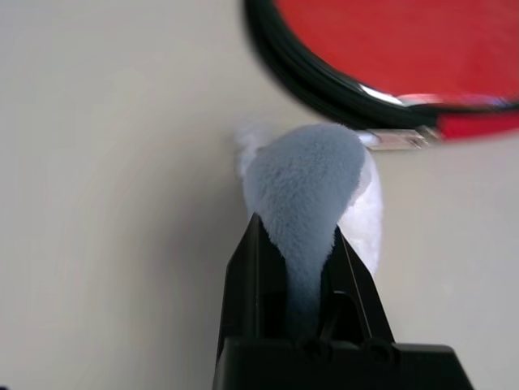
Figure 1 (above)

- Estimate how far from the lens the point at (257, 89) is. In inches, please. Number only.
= 7.9
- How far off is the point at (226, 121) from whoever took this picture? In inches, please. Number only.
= 7.7
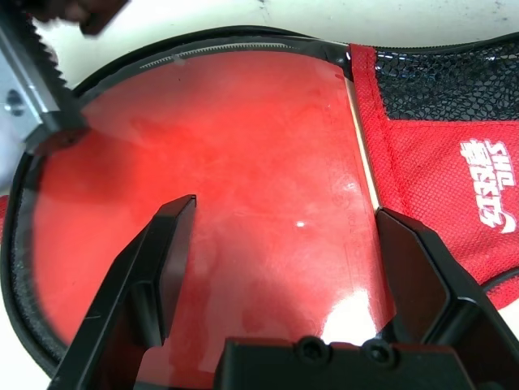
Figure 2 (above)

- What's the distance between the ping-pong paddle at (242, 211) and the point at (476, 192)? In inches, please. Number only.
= 3.9
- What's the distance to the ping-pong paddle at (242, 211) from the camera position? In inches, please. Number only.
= 5.3
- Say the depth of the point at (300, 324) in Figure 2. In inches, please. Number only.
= 4.7
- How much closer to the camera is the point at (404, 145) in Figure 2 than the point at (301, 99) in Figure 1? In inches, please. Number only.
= 2.1
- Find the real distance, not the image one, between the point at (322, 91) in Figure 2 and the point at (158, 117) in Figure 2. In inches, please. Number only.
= 3.2
